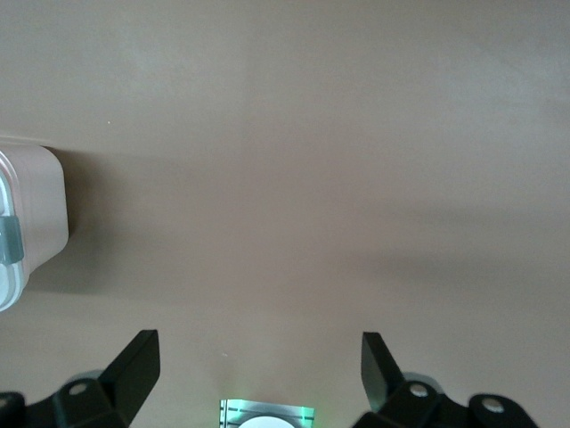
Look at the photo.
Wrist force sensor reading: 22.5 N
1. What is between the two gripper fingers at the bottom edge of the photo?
A shiny green object with a white rounded shape on it is between the fingers.
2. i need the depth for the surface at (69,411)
9.7 centimetres
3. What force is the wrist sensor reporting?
The wrist sensor is reporting 22.5 N.
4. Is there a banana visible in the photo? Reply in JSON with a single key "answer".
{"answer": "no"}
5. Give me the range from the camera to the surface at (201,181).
58.3 centimetres
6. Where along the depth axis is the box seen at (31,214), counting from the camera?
49.2 centimetres
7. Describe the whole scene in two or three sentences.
The view shows a mostly bare, beige-grey surface with soft shadows. A pale container with a grey-teal latch is partly visible at the left edge. Two black gripper fingers reach in from the bottom, with a shiny green object bearing a white rounded shape between them.
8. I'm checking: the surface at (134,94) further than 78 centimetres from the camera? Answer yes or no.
no
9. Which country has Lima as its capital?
Peru
